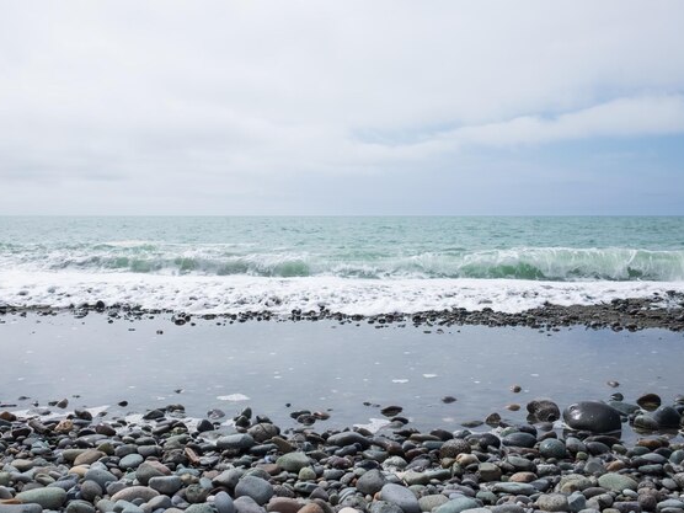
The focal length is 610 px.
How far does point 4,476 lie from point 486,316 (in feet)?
30.9

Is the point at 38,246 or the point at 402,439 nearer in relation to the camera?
the point at 402,439

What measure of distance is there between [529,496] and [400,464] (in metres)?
1.05

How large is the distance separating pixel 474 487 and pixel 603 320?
844 cm

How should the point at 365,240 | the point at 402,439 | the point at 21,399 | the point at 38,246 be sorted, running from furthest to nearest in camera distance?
the point at 365,240 > the point at 38,246 > the point at 21,399 > the point at 402,439

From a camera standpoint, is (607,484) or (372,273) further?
(372,273)

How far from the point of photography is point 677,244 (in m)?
35.2

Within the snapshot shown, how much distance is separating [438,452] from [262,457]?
1457mm

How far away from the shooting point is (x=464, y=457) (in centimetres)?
479

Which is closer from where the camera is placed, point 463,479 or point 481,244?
point 463,479

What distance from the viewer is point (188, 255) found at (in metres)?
22.9

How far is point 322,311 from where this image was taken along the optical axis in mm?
12972

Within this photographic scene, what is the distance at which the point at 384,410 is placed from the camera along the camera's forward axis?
20.7 feet

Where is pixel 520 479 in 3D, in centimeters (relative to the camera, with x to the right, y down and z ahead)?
(132, 165, 450)

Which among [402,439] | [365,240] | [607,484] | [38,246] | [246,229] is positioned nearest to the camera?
[607,484]

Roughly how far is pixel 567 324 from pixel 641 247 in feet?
77.1

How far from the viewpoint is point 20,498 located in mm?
4015

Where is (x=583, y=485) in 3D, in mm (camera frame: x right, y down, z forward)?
(1706, 1615, 4287)

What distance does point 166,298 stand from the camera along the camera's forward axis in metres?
14.7

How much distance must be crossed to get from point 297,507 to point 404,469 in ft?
3.79

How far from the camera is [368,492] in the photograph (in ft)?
14.0

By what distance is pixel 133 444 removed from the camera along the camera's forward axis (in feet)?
16.9

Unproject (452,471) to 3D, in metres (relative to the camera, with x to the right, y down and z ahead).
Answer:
(0.84, 1.65, 4.67)
